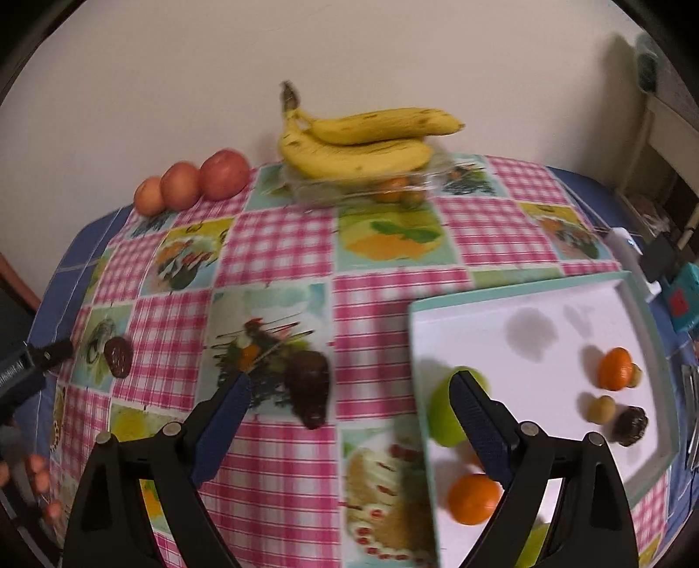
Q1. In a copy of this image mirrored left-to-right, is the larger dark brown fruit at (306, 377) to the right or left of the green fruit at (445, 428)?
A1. Right

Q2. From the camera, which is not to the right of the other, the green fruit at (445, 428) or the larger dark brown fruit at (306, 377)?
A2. The larger dark brown fruit

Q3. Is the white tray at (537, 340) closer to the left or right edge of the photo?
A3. Right

